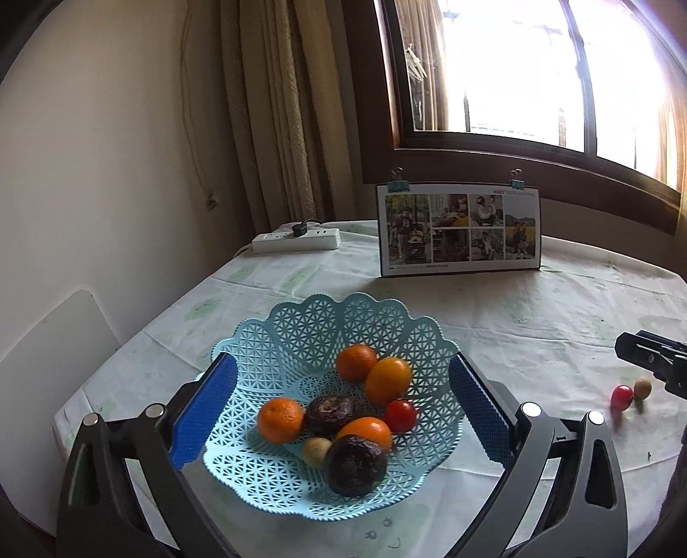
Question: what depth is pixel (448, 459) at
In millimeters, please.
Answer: Its depth is about 158 mm.

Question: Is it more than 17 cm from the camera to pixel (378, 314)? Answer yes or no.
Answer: yes

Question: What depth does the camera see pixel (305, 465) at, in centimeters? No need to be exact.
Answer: Somewhere near 17 cm.

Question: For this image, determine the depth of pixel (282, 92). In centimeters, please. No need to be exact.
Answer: It's 61 cm away.

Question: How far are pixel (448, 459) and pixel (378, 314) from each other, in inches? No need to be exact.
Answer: They're about 6 in apart.

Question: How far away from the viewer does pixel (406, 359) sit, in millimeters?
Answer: 232 mm, roughly.

